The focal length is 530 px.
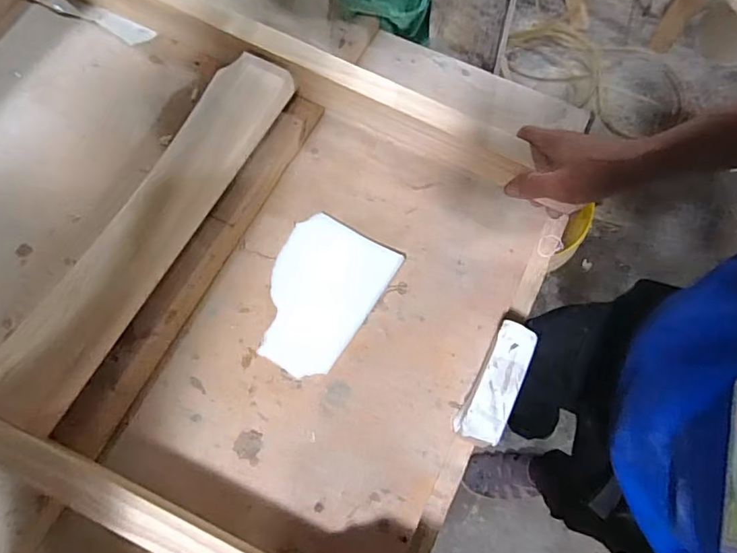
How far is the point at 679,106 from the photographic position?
1747 millimetres

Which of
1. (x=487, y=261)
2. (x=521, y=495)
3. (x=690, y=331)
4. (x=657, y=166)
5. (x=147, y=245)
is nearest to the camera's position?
(x=690, y=331)

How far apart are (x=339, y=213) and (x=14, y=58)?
17.36 inches

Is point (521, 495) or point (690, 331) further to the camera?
point (521, 495)

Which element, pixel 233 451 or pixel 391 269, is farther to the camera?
pixel 391 269

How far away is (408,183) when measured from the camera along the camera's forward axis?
0.65 m

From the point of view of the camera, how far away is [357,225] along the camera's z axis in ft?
2.04

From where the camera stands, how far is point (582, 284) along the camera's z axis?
4.951 ft

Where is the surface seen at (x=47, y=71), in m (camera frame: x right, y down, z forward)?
(-0.386, -0.247, 0.687)

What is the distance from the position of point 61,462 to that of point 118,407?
0.272 ft

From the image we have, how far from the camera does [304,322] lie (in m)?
0.57

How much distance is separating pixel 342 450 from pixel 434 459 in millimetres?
93

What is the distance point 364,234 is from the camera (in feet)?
2.01

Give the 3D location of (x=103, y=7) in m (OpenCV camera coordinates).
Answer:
(-0.332, -0.338, 0.717)

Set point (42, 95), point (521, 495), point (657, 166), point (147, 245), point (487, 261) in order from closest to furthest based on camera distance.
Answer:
point (657, 166) < point (147, 245) < point (487, 261) < point (42, 95) < point (521, 495)

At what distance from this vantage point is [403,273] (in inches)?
23.42

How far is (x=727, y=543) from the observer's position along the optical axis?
0.857 ft

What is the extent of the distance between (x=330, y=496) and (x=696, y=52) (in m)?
2.03

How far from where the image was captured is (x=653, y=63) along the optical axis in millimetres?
1807

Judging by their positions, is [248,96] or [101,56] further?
[101,56]

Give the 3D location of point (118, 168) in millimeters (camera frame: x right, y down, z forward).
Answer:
(-283, -122, 634)

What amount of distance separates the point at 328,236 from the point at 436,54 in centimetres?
31.5

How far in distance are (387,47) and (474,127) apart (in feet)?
0.76
